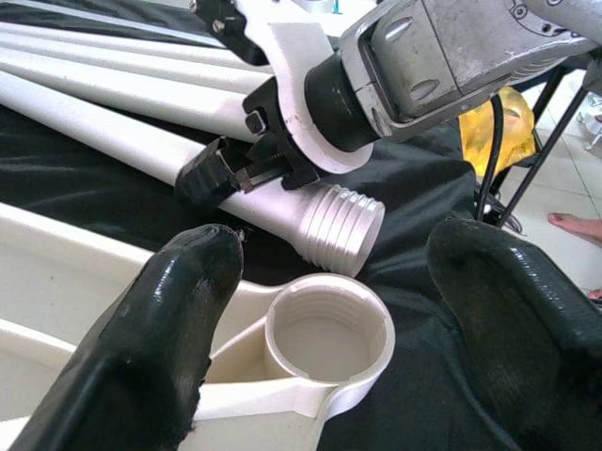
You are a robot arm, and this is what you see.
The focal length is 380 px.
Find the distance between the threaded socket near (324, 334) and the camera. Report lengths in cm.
Approximately 20 centimeters.
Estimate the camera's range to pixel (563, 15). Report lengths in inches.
Approximately 5 inches.
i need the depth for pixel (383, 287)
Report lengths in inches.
Approximately 10 inches.
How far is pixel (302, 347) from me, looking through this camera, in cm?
Approximately 19 centimeters.
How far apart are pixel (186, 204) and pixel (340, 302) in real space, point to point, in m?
Approximately 0.12 meters.
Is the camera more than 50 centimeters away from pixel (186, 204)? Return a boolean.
False
